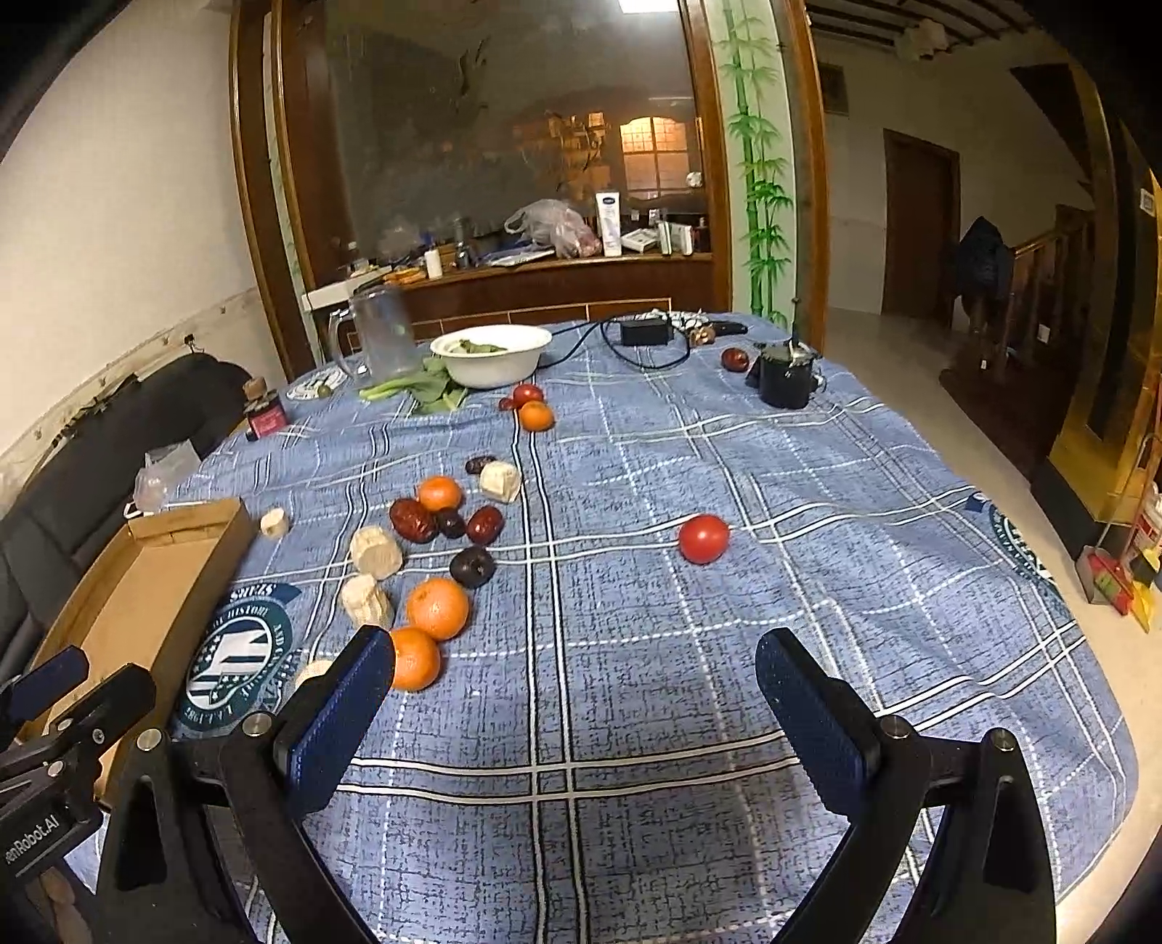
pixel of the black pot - column 785, row 374
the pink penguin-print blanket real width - not found
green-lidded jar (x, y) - no green-lidded jar in this image
